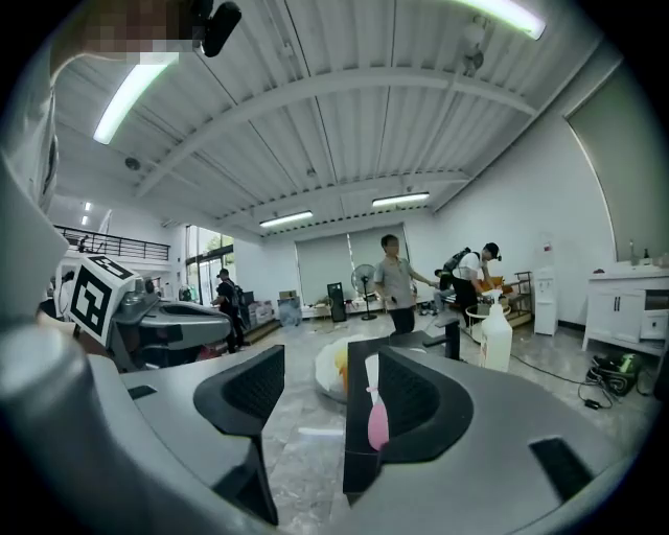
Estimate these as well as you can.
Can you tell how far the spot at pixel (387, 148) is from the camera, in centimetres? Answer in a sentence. The spot at pixel (387, 148) is at a depth of 196.7 centimetres.
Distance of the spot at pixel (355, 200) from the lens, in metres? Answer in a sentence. From the viewpoint of this photo, the spot at pixel (355, 200) is 3.590 metres away.
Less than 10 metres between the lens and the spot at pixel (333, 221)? yes
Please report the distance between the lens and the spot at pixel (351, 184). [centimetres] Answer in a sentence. In camera coordinates, the spot at pixel (351, 184) has a depth of 278.1 centimetres.
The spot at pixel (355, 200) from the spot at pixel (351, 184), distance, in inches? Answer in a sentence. In the real scene, the spot at pixel (355, 200) and the spot at pixel (351, 184) are separated by 32.7 inches, point to point.
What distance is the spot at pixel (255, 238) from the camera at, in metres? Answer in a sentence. The z-distance from the camera to the spot at pixel (255, 238) is 4.709 metres.
